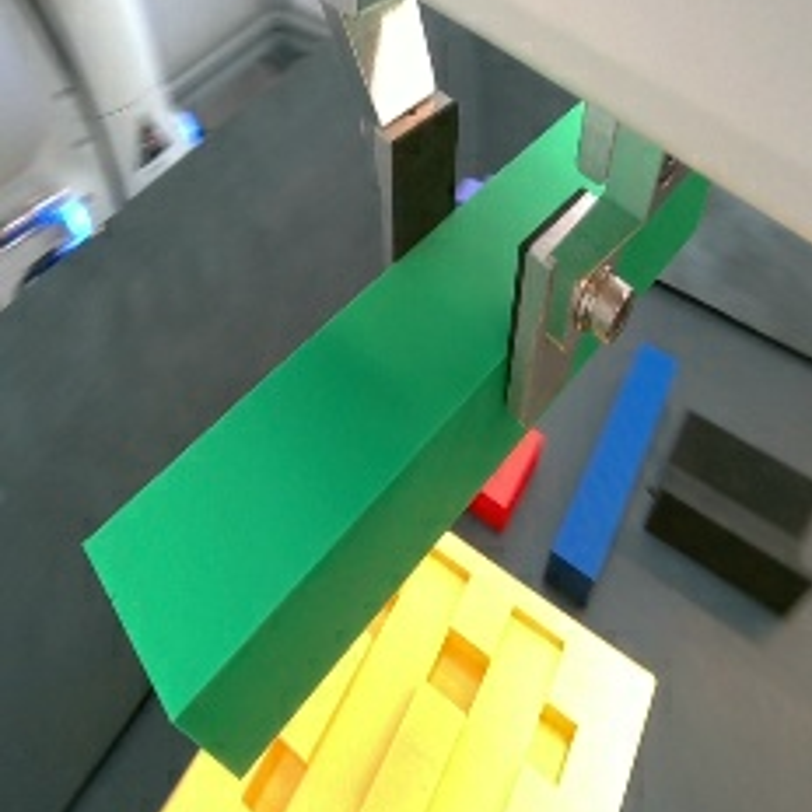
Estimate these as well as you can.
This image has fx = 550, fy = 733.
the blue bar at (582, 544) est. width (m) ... 0.040
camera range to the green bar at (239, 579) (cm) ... 11.6
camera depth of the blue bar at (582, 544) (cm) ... 42.1
